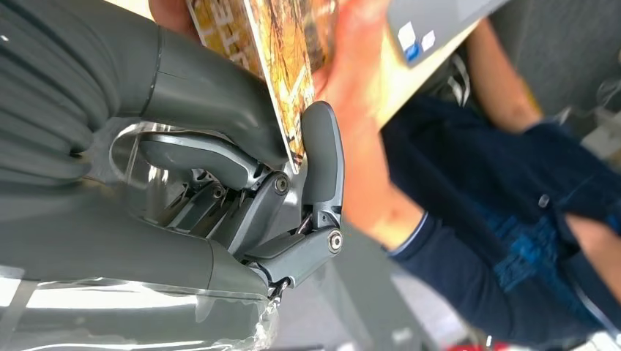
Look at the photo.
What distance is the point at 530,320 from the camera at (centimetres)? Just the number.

38.8

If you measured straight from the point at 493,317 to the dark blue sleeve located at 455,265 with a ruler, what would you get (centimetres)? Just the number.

8.5

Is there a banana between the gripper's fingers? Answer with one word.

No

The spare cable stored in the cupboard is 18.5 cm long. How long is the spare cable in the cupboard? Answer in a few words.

18.5 cm

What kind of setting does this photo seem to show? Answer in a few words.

An indoor office or lab

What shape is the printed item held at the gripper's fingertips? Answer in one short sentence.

It is thin and flat with straight edges.

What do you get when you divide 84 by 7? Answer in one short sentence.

84 divided by 7 is 12.

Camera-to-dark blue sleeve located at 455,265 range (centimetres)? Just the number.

38.6

